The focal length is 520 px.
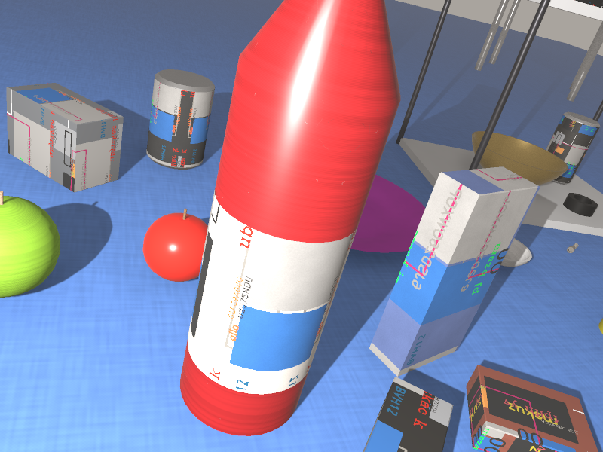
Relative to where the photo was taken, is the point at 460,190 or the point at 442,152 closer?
the point at 460,190

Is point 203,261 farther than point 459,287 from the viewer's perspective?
No

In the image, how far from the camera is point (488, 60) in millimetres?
2573

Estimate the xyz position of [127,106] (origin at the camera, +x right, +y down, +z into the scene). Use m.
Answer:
(-0.276, -0.189, 0.828)

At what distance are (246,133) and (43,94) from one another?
1.366ft

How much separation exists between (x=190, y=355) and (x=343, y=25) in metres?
0.226

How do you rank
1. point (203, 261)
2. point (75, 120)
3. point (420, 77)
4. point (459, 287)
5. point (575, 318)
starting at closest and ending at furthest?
point (203, 261) → point (459, 287) → point (75, 120) → point (575, 318) → point (420, 77)

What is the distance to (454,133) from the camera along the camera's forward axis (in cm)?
118.0

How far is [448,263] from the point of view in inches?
15.02

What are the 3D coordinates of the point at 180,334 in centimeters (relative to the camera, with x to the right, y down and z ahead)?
(-9.7, 8.6, 41.8)

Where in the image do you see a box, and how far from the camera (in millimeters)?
(63,135), 544 millimeters

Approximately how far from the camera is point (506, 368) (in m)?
0.483

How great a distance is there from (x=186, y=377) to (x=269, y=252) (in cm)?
13.1

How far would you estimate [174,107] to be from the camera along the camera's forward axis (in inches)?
24.88

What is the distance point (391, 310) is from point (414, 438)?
0.117 m

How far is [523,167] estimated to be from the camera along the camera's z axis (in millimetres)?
856

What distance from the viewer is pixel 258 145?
0.259 m

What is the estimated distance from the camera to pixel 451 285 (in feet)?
1.324

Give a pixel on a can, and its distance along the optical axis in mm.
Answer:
(179, 118), 639 mm
